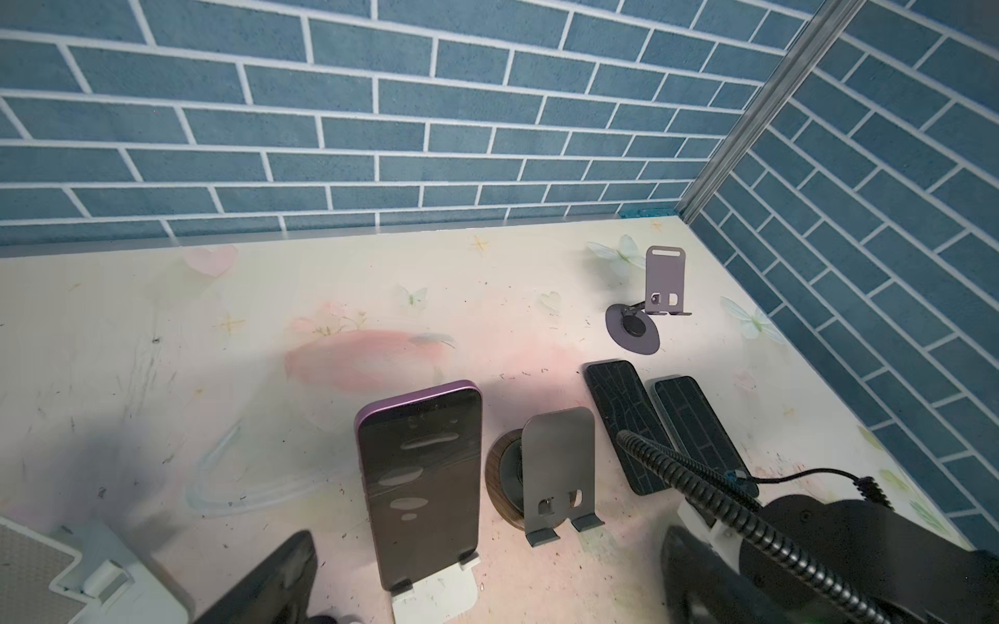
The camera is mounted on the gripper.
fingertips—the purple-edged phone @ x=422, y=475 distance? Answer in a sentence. The straight-line distance between the gripper tips and the purple-edged phone @ x=422, y=475 is 11.9 centimetres.
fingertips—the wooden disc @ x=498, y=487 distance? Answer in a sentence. The straight-line distance between the gripper tips and the wooden disc @ x=498, y=487 is 25.0 centimetres.
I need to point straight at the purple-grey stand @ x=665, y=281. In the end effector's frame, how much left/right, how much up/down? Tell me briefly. Go 22.3 centimetres right and 5.6 centimetres down.
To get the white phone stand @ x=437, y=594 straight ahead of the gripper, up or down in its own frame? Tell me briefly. It's down.
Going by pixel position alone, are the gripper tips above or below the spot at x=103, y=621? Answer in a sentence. The gripper tips appear above the spot at x=103, y=621 in the photo.
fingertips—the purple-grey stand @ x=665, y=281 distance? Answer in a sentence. The straight-line distance between the gripper tips and the purple-grey stand @ x=665, y=281 is 42.5 centimetres.
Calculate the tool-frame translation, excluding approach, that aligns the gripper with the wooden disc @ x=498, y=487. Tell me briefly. The gripper should go 0.9 centimetres right and 18.2 centimetres down.
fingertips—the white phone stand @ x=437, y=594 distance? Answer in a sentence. The straight-line distance between the gripper tips and the white phone stand @ x=437, y=594 is 23.6 centimetres.
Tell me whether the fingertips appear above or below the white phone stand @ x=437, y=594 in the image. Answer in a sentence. The fingertips appear above the white phone stand @ x=437, y=594 in the image.
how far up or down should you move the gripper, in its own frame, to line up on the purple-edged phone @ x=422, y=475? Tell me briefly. Move 7.3 centimetres down.
